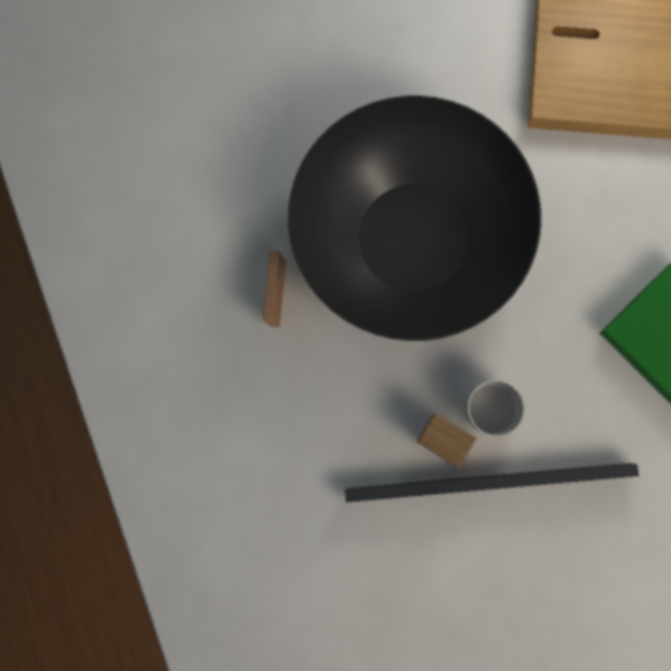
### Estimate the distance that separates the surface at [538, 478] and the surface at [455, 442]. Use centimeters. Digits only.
7.5

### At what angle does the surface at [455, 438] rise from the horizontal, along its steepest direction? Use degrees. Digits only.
0

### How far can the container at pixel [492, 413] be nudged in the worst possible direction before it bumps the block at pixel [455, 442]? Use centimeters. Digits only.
0.5

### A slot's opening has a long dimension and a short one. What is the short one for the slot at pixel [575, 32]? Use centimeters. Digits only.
1.0

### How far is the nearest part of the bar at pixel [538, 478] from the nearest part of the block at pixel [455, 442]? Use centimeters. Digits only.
1.0

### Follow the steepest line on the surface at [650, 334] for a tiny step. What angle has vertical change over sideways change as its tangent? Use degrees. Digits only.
0

